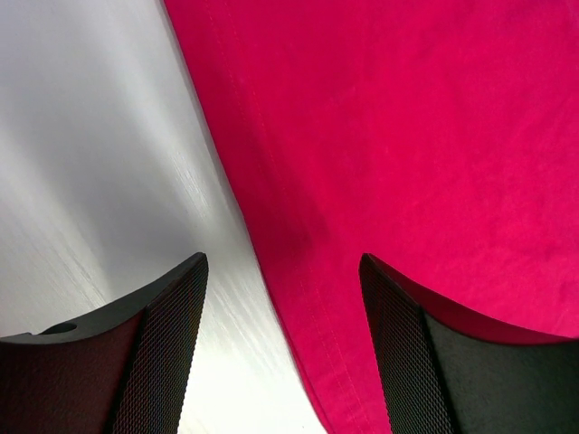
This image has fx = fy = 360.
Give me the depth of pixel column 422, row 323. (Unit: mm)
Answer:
About 83 millimeters from the camera.
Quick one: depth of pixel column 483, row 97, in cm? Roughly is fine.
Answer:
Maybe 18 centimeters.
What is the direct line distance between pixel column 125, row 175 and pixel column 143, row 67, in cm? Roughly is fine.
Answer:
Roughly 4 centimeters.
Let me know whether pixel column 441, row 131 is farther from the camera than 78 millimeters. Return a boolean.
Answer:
true
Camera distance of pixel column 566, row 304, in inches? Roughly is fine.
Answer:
The camera is 10 inches from pixel column 566, row 304.
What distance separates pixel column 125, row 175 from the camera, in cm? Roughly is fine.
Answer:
The depth is 14 centimeters.
